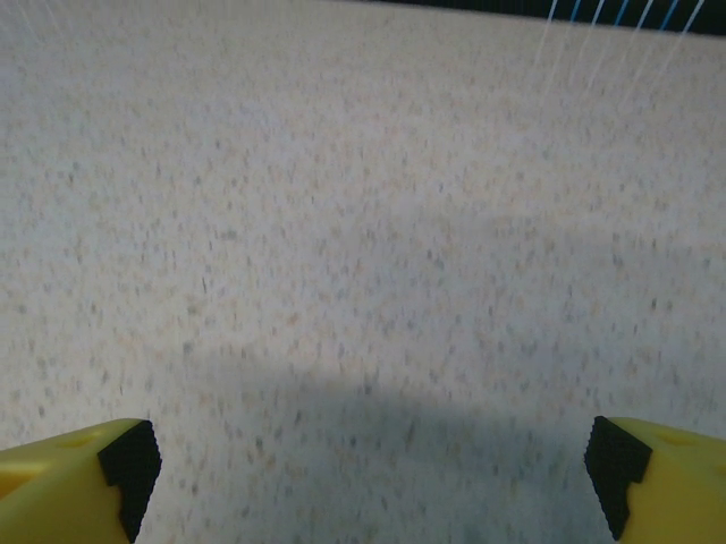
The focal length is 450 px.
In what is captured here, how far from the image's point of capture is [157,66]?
314 mm

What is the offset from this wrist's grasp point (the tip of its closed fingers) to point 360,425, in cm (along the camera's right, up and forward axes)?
(-0.3, -1.9, 6.6)

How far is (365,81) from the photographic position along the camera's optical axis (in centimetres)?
30.4

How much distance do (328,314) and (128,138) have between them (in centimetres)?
17.5

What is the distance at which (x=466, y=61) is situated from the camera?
321 mm

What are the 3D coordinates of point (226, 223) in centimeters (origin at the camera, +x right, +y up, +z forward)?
(-6.9, 2.6, 22.0)

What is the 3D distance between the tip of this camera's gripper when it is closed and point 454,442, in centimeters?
7.4

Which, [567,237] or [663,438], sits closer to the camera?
[663,438]

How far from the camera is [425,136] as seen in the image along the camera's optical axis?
0.265m

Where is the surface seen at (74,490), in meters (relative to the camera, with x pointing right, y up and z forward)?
(-0.046, -0.034, 0.069)

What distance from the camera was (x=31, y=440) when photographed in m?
0.155

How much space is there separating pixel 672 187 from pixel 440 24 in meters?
0.224

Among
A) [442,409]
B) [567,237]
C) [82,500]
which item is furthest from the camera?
[567,237]

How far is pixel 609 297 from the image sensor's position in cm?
19.4

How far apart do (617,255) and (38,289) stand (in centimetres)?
26.6

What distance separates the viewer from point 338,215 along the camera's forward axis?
0.224 meters

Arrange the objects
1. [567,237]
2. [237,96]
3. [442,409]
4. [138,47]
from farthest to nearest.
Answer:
[138,47] → [237,96] → [567,237] → [442,409]

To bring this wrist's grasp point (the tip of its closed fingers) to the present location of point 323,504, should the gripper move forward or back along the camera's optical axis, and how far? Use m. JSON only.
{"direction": "forward", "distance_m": 0.051}

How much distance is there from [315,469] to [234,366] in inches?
2.02

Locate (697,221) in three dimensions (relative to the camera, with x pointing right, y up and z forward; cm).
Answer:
(16.9, 2.8, 22.4)

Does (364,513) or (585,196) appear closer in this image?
(364,513)

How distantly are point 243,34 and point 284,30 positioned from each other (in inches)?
1.27

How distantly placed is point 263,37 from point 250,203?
186 mm

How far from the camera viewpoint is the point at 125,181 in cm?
23.9

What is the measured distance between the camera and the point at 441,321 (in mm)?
187

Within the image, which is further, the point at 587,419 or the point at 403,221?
the point at 403,221

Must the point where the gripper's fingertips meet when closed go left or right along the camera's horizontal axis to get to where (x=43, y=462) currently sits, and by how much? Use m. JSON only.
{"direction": "left", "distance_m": 0.053}
